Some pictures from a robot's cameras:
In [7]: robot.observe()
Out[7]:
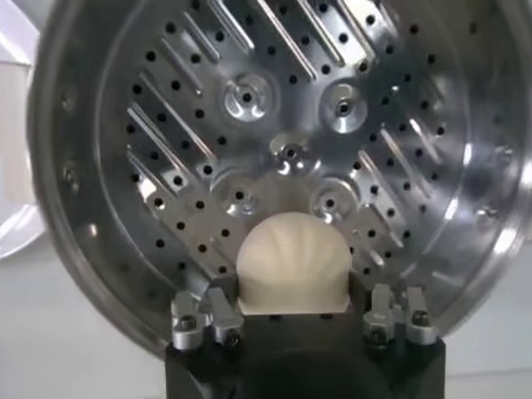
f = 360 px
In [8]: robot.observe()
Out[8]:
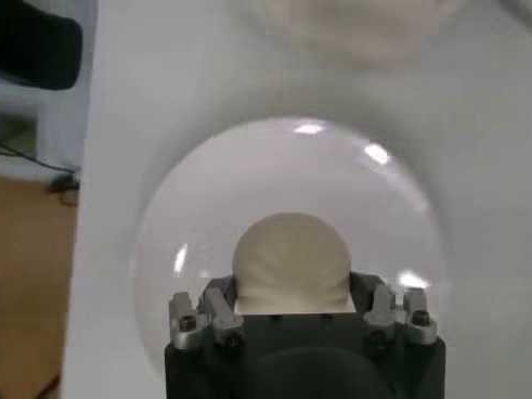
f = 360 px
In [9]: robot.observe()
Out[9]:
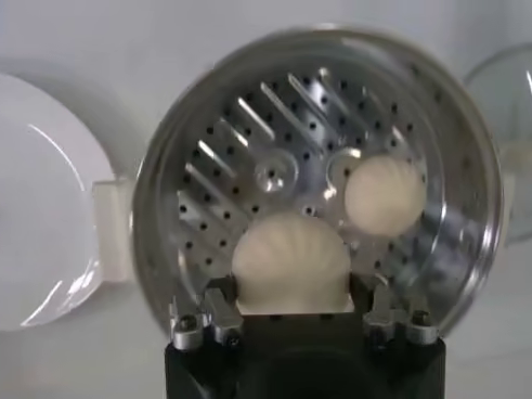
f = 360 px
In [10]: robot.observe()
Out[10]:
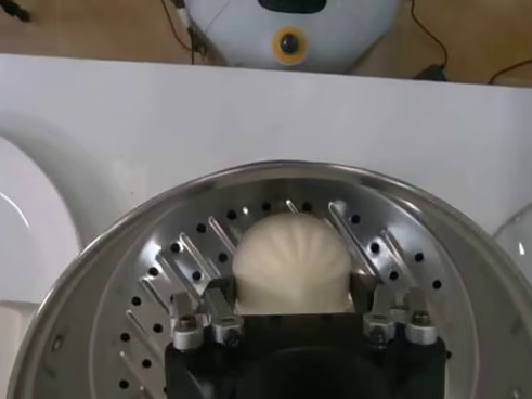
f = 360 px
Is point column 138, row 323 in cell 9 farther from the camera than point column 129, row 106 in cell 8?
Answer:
Yes.
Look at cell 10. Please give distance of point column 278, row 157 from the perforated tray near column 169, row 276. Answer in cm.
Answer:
19.1
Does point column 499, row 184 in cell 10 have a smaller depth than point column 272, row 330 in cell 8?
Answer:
No.
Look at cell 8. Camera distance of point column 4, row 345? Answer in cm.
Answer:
112.9
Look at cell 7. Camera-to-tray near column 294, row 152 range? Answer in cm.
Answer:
27.2
